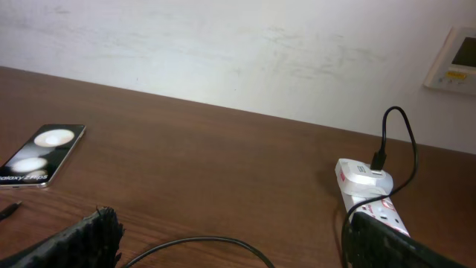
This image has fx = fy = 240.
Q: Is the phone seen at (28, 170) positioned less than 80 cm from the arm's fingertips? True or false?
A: true
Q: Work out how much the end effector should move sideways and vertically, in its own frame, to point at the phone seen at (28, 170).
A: left by 29.0 cm / down by 11.5 cm
